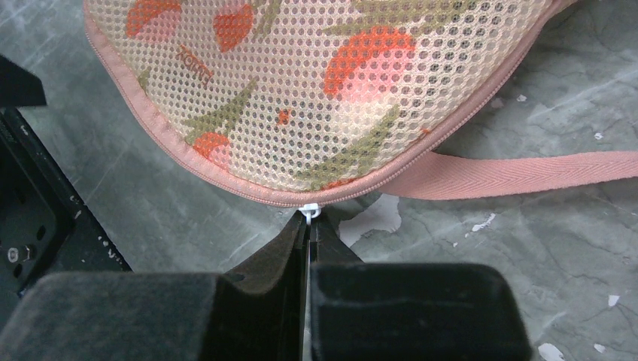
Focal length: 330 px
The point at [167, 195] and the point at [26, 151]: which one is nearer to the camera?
point at [167, 195]
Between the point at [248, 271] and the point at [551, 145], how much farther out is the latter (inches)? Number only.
1.7
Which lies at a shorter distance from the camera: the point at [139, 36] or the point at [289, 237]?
point at [289, 237]
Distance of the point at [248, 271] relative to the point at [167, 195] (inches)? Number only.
5.2
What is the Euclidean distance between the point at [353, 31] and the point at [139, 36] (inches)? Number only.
3.8
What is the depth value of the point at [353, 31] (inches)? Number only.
4.4
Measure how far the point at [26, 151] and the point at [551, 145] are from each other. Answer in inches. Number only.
12.7
